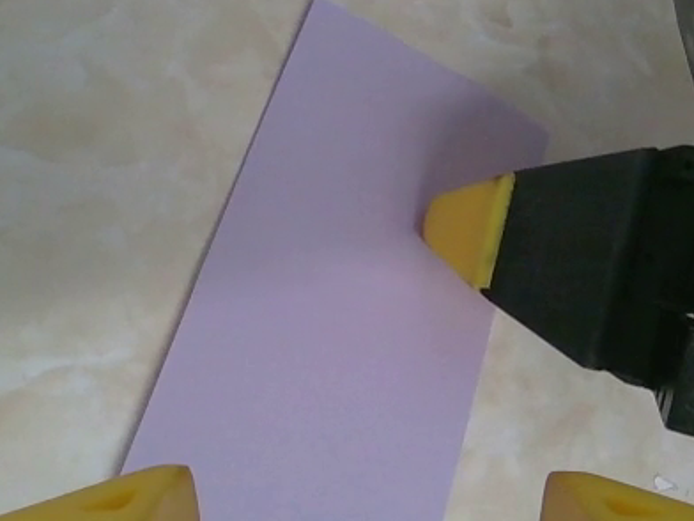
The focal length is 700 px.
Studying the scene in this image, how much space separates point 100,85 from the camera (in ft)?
0.627

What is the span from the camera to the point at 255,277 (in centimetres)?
20.4

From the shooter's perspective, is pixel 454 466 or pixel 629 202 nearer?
pixel 629 202

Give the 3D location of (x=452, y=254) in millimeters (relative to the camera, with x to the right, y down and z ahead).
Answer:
(31, -2, 205)

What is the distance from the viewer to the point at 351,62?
223 millimetres

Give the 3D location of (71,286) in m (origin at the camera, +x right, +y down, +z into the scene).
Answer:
(-0.072, 0.007, 0.184)

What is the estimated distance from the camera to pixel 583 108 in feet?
0.856

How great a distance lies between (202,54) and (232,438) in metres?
0.111

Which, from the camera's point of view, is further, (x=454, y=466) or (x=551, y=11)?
(x=551, y=11)

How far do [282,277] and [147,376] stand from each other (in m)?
0.047

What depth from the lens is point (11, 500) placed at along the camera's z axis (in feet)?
0.572

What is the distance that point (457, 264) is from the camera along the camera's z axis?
202 mm

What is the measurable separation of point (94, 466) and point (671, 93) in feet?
0.833

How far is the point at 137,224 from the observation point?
192 mm

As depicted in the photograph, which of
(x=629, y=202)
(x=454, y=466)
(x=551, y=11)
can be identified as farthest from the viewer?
(x=551, y=11)

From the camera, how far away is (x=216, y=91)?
0.204 m

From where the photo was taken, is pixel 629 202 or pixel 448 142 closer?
pixel 629 202

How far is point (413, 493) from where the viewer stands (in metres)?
0.219

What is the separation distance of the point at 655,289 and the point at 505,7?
0.126 meters

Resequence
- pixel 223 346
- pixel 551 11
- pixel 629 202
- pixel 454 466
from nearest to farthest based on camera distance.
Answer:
1. pixel 629 202
2. pixel 223 346
3. pixel 454 466
4. pixel 551 11

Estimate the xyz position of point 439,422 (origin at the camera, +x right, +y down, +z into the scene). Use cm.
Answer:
(3.0, 5.2, 22.5)

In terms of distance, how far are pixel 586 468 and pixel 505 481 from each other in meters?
0.036

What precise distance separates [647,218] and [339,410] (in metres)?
0.103
